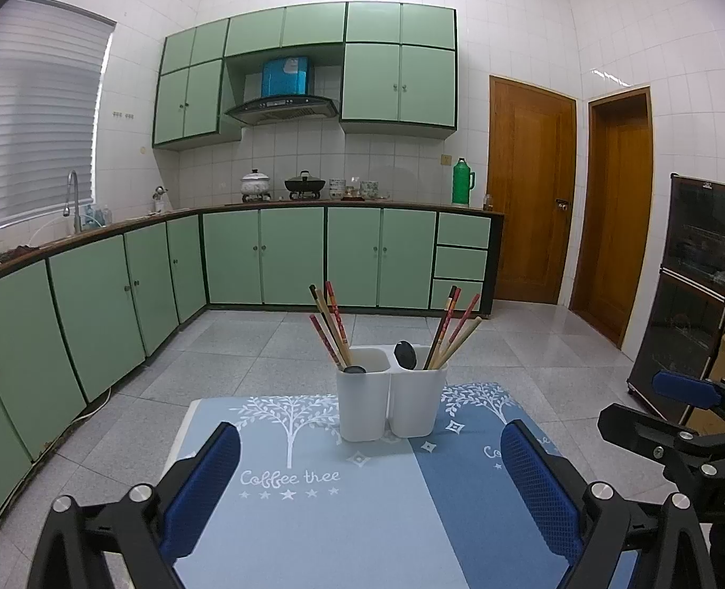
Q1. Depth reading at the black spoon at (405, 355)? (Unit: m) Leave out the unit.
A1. 0.5

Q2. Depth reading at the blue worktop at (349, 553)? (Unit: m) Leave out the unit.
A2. 0.3

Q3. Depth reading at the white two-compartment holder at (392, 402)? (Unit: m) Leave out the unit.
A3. 0.4

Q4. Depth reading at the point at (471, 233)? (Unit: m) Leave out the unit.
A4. 2.1

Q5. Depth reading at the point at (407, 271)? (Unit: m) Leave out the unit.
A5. 2.2

